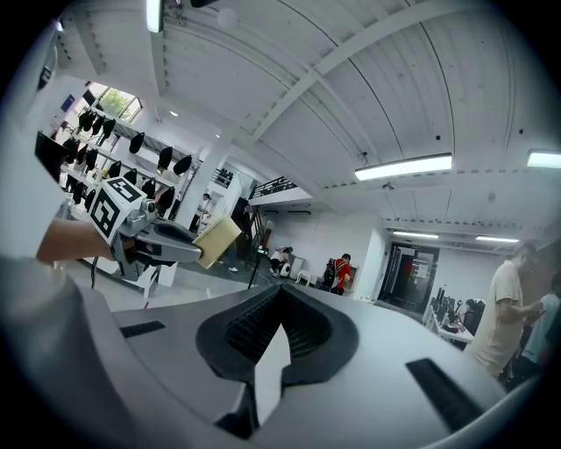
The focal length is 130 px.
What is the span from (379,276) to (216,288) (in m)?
5.425

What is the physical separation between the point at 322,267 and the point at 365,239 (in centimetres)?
150.4

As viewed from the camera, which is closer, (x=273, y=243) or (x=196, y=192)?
(x=196, y=192)

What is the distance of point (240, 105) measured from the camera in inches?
66.56

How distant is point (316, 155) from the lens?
2.319 m

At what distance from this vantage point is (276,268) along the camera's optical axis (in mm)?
4155

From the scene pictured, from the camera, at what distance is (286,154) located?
263.5 cm

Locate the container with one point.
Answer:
(216, 242)

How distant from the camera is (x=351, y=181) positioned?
2.613 m

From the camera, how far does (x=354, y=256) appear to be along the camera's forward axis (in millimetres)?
3295

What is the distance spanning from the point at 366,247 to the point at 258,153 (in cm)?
348.9

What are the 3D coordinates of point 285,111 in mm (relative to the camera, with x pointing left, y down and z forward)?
(-45, -1592, 1610)

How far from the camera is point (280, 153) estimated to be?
8.634 ft

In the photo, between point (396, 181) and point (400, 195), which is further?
point (400, 195)

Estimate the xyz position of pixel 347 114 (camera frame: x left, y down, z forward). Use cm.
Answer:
(-81.5, -133.7, 129.6)

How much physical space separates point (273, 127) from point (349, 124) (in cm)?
121.8

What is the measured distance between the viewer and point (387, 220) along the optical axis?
360.5 cm

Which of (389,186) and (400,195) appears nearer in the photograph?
(389,186)
